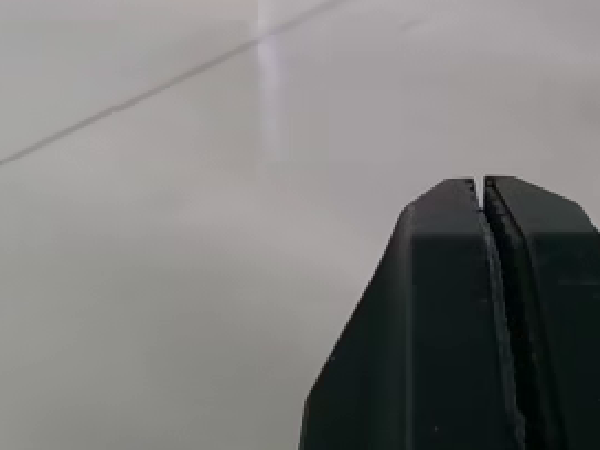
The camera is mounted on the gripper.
Check whether the point at (3,142) lies at a greater depth than the point at (556,406). Yes or no? -> Yes
From where this photo was taken, how far away is the point at (521,327), in mm? Number only. -> 68
Depth reading at the point at (380,305), in mm? Number only. -> 72
Depth of the point at (572,208) from the viewer, in mm? Number only. -> 82
Length of the straight line joining the point at (572,208) and the point at (424,290), in mm? Number only. -> 21
Give me the range from the camera to the point at (384,287). Give it in mm. Number only. -> 73
